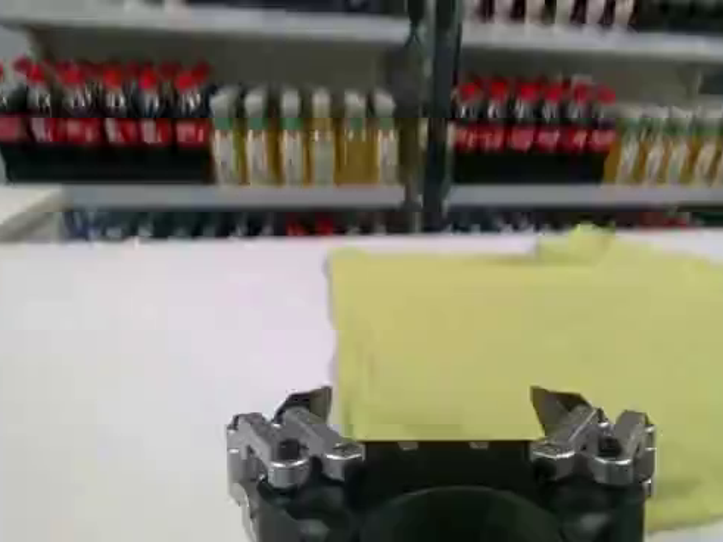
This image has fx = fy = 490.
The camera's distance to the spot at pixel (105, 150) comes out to 109.7 cm.
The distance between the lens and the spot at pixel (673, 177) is 121.9 cm.
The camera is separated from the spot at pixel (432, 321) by 46.5 cm.
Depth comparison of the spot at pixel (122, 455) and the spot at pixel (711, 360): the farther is the spot at pixel (711, 360).
